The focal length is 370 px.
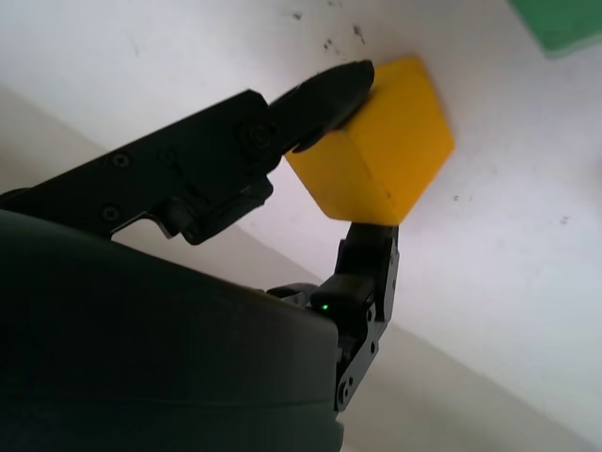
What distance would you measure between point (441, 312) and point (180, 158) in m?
0.462

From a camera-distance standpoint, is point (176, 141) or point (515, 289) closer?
point (176, 141)

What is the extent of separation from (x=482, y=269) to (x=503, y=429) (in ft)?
1.936

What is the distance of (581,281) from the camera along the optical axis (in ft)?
0.813

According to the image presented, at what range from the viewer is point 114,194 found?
0.236 ft

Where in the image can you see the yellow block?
(381,156)

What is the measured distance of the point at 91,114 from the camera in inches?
20.00

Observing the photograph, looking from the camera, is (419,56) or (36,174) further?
(36,174)

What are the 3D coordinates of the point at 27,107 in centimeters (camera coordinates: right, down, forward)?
(-51.3, -21.8, 66.8)

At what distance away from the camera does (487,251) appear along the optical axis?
0.905 ft

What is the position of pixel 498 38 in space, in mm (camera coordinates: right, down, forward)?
(69, -69, 134)

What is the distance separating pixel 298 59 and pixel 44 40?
1.059 ft

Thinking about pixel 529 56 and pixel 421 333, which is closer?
pixel 529 56

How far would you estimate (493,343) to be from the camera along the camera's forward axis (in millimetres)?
480

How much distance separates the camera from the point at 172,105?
33.6 centimetres

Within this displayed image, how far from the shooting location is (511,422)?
709 mm

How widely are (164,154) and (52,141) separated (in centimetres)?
76.1

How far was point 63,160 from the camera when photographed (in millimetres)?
684
